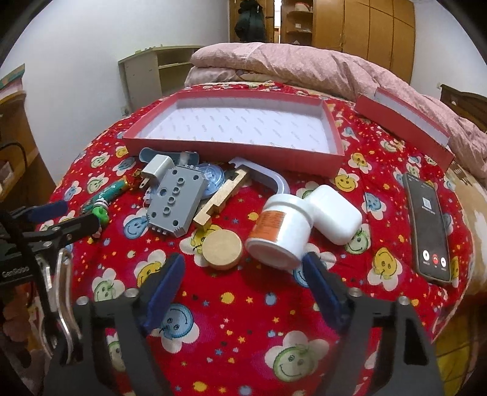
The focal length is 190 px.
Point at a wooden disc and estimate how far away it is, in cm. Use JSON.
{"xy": [222, 249], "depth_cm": 13.5}
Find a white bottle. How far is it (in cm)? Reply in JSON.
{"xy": [281, 231], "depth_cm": 11.2}
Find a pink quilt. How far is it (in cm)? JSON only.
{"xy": [304, 72], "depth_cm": 58.5}
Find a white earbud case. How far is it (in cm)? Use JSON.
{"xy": [334, 214], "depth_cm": 14.3}
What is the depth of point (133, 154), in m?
0.228
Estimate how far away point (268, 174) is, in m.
0.176
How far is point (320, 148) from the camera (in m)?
0.225
